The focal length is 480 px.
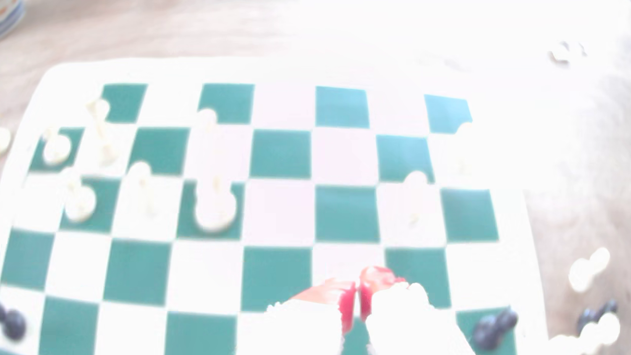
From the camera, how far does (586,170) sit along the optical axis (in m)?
0.30

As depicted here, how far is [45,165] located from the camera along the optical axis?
0.26 meters

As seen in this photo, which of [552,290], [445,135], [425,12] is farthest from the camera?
[425,12]

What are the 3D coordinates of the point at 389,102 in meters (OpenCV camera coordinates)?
(0.050, -0.051, 0.314)

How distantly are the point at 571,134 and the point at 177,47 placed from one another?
12.31 inches

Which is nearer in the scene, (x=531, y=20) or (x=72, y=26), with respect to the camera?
(x=72, y=26)

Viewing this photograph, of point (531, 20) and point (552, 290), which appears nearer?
point (552, 290)

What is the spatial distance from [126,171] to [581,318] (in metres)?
0.29

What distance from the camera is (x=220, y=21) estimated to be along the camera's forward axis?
1.140 feet

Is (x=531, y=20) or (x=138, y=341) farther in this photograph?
(x=531, y=20)

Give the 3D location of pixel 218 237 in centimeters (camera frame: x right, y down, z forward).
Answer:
(-5.2, 3.2, 24.6)

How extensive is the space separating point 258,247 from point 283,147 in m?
0.07

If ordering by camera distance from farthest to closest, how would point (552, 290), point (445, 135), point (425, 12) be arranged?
point (425, 12), point (445, 135), point (552, 290)

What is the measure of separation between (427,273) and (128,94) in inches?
8.80

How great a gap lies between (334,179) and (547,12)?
35.0 cm

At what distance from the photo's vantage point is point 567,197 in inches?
11.33

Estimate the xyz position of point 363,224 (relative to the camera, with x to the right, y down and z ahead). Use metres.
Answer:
(0.026, 0.026, 0.259)

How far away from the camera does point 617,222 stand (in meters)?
0.28

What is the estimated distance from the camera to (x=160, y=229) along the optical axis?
24.4 centimetres

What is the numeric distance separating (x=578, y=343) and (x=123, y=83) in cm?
33.1

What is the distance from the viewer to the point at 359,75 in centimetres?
32.6

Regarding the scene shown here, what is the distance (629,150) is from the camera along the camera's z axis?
0.33 m

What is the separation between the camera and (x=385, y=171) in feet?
0.92
